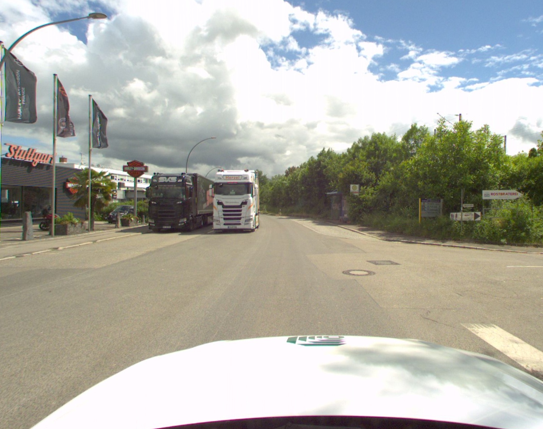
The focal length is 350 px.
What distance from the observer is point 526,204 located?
60.7ft

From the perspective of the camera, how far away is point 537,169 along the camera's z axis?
19477mm

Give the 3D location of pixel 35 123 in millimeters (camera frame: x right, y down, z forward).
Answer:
(-10150, -3968, 16569)

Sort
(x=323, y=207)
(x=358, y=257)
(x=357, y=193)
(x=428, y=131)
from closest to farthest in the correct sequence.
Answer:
1. (x=358, y=257)
2. (x=428, y=131)
3. (x=357, y=193)
4. (x=323, y=207)

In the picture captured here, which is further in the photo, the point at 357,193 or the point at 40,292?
the point at 357,193

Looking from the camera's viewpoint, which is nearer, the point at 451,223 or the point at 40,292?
the point at 40,292

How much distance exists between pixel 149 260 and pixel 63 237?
35.6ft

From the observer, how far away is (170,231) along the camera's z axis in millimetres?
24836

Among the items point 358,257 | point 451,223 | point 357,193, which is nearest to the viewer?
point 358,257

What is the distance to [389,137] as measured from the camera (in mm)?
31803

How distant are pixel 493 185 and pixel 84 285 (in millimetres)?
20654

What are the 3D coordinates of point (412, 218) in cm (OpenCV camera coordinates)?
(936, 24, 2221)

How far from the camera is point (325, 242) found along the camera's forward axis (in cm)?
1509

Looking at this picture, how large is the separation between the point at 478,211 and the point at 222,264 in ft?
51.7

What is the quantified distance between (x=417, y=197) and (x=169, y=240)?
14.2 meters

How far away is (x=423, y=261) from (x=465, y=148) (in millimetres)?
12869

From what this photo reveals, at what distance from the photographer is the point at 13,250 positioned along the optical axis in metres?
13.7

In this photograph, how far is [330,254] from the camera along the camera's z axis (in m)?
11.4

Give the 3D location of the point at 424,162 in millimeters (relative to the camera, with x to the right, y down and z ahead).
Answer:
(9483, -3151, 20638)

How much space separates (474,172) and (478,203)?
87.6 inches

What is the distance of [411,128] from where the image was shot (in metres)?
24.5

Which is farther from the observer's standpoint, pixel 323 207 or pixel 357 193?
pixel 323 207

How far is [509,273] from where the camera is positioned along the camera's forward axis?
8.40 m
